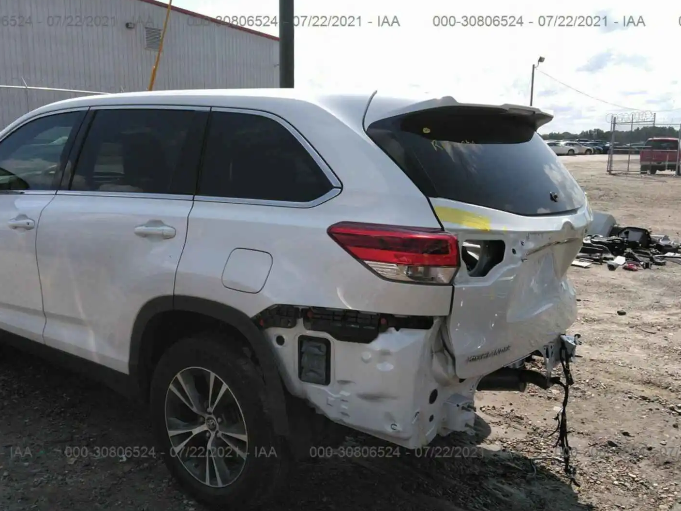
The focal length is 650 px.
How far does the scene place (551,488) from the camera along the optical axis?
3415 millimetres

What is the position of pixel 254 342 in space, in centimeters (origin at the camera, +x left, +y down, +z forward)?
(35, 35, 263)

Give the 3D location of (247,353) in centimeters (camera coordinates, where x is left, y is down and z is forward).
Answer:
(40, 42, 279)

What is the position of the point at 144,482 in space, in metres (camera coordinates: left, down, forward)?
(0.99, 1.15, 3.22)

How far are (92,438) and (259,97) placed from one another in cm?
217

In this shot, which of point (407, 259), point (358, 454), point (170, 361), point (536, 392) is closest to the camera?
point (407, 259)

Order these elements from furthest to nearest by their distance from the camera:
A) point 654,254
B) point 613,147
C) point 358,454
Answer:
1. point 613,147
2. point 654,254
3. point 358,454

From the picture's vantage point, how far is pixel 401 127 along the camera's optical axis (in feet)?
8.77

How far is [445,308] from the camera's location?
2.46 meters

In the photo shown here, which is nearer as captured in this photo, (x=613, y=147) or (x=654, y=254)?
(x=654, y=254)

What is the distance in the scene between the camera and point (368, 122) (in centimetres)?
267

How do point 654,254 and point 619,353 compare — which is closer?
point 619,353

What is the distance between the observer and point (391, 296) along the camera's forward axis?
2.41 metres

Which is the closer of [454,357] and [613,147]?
[454,357]

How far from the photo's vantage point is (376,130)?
265 centimetres

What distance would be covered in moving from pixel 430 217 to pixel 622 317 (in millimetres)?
4741

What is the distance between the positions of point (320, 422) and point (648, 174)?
30.2m

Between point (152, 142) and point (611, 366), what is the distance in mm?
3850

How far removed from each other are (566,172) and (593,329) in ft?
10.3

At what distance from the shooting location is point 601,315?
6.55 meters

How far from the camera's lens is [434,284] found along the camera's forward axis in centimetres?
243

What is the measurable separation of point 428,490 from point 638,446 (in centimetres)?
140

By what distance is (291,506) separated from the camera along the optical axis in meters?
3.09
